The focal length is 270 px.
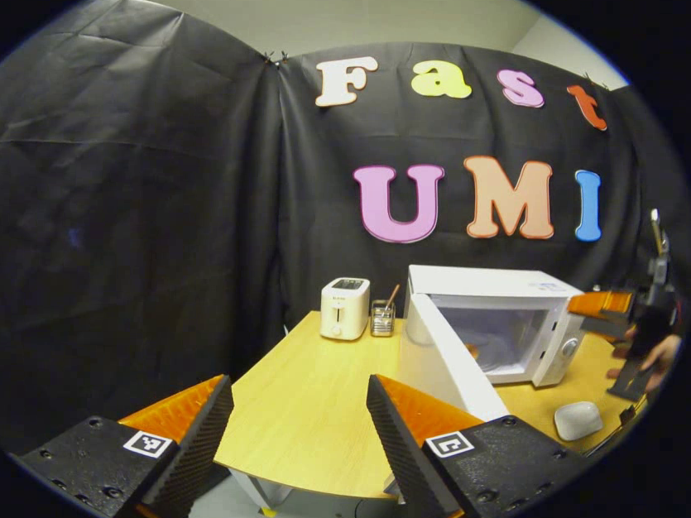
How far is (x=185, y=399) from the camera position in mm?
96

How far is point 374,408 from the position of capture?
126 mm

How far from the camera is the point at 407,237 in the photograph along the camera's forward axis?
0.903 metres

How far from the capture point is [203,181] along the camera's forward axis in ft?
2.013

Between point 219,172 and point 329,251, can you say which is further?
point 329,251

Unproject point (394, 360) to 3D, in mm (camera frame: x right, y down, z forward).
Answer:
(134, 292, 629)

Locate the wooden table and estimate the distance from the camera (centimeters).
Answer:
(302,408), 42.7 centimeters

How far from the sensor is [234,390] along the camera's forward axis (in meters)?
0.449

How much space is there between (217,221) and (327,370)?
1.761 ft

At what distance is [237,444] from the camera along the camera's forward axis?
11.75 inches

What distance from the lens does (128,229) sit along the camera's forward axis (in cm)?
41.9

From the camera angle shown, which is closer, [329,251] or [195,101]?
[195,101]

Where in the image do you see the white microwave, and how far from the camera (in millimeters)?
[492,292], 451 millimeters

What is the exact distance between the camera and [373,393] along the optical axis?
5.36 inches

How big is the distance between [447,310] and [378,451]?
30.4 centimetres

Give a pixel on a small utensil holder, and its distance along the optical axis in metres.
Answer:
(383, 318), 0.773 metres

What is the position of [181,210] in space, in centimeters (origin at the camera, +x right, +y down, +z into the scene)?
(-39.8, -14.0, 55.2)

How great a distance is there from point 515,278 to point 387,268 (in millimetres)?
460

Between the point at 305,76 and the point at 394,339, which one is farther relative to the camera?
the point at 305,76

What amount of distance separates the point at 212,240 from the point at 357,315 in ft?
1.530

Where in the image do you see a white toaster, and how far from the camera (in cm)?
(345, 308), 70.6 cm
